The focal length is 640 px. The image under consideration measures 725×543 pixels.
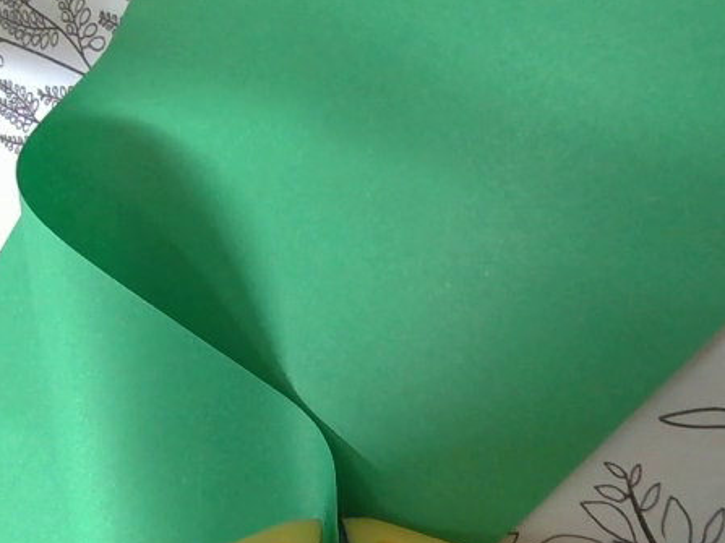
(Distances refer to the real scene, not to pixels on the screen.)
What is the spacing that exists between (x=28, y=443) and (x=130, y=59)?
74mm

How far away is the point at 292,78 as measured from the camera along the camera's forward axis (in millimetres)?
89

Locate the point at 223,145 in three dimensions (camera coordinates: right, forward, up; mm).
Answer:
(-21, 94, 19)

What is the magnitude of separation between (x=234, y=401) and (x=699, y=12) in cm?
7.7

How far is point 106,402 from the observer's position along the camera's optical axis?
0.102 meters

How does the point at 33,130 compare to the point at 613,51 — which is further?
the point at 33,130

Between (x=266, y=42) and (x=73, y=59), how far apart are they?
0.039m

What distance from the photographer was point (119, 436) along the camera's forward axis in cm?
10.1

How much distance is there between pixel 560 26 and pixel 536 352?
0.039 metres

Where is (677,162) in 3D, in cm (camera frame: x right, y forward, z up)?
(3.5, 7.2, 1.2)

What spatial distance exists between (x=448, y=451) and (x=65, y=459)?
70 millimetres

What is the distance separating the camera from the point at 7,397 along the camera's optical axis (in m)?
0.117

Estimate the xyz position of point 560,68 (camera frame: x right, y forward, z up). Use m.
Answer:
(0.023, 0.076, 0.024)

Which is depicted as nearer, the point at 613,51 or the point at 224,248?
the point at 613,51

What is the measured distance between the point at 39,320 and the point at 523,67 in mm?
91

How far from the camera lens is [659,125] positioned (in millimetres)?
73

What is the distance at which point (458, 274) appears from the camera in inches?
3.22

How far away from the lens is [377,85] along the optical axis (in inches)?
3.33

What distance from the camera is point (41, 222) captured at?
0.105m

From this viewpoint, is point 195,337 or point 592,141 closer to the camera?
point 592,141

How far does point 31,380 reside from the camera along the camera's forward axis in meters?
0.115
